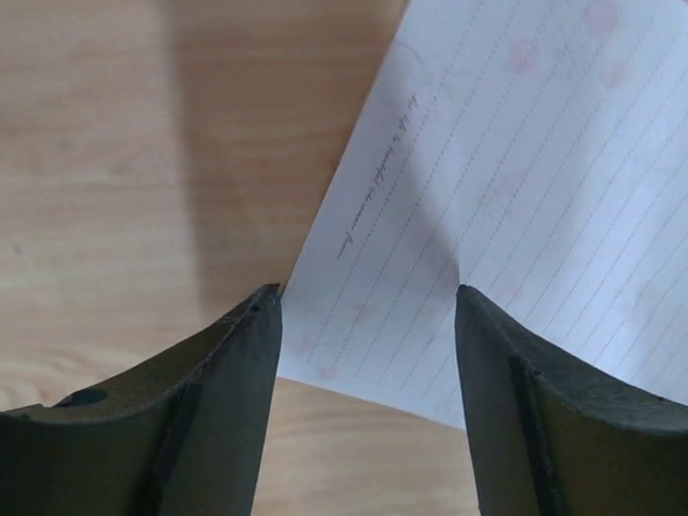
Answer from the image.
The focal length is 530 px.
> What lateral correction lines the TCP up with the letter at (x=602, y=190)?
Something like 65 mm to the right.
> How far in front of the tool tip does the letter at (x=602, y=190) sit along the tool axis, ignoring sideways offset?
That'd be 21 mm.
